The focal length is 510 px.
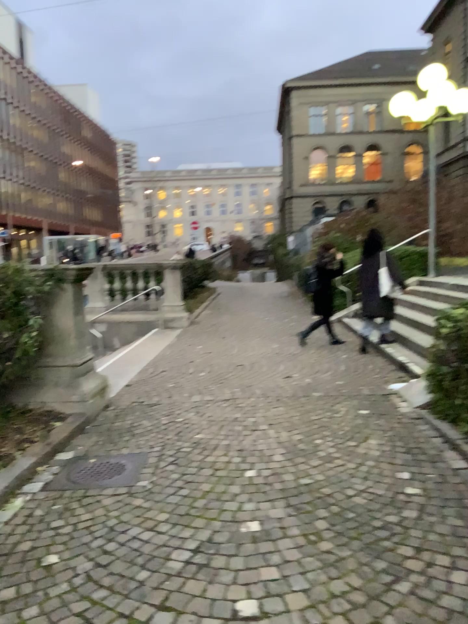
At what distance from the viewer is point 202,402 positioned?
4.98 meters

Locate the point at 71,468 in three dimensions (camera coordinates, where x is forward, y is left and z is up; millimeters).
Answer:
(3623, 1153, -1157)

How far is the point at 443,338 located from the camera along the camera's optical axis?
450cm

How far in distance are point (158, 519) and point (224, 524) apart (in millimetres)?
384

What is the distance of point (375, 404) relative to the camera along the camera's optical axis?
189 inches

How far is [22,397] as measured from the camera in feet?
15.6

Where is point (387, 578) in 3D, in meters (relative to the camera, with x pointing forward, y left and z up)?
(2.23, -0.68, -1.19)

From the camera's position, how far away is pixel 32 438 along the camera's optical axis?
420 cm

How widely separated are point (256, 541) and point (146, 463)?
4.21 ft

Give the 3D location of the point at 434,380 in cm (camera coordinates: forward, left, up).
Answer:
(438, -172, -64)

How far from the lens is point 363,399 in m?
4.98

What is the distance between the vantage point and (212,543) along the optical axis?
259 cm

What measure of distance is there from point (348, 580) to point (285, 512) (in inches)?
27.3

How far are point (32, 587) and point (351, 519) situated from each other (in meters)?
1.61

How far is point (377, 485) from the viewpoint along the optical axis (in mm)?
3133

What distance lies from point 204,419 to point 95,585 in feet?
7.52

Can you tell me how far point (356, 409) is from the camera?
468cm
